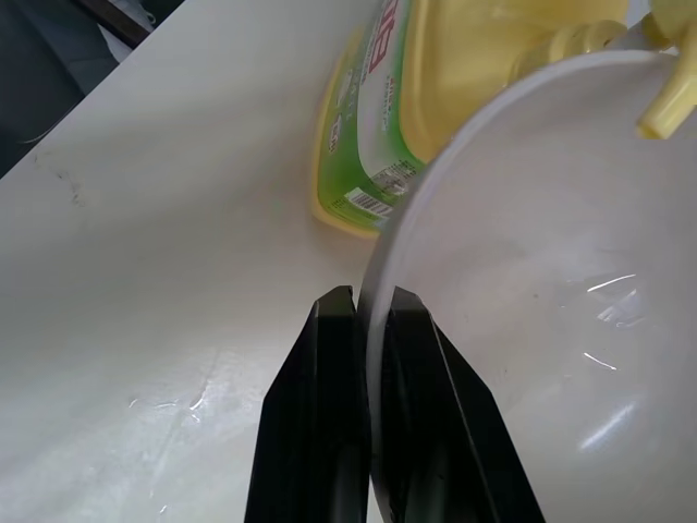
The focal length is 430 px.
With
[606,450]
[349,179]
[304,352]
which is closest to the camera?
[304,352]

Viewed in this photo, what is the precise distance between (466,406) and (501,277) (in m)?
0.074

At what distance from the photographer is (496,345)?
132mm

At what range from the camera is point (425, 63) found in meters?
0.141

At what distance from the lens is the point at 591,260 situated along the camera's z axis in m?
0.135

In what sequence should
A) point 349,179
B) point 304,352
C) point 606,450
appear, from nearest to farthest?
point 304,352 < point 606,450 < point 349,179

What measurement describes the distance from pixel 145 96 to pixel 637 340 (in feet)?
0.863

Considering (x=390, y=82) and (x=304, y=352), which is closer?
(x=304, y=352)

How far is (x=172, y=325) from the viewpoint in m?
0.238

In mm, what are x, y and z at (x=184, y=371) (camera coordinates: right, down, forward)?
(-88, 61, 238)

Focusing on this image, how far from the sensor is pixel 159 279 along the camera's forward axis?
237 mm

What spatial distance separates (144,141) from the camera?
24.0cm

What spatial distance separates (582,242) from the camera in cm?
13.3

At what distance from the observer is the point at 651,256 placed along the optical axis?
0.443 ft

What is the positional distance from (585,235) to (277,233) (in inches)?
6.71

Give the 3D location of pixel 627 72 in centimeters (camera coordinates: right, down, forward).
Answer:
(5.8, -3.8, 8.6)

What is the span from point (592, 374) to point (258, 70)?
241mm

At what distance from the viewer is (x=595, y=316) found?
5.49 inches

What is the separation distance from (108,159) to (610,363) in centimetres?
25.3

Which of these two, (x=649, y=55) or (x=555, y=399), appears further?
(x=555, y=399)

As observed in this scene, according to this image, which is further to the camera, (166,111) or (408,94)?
(166,111)

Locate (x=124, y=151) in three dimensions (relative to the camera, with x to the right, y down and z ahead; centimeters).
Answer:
(-12.1, -6.1, 23.7)

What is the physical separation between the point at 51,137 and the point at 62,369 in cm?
12.3
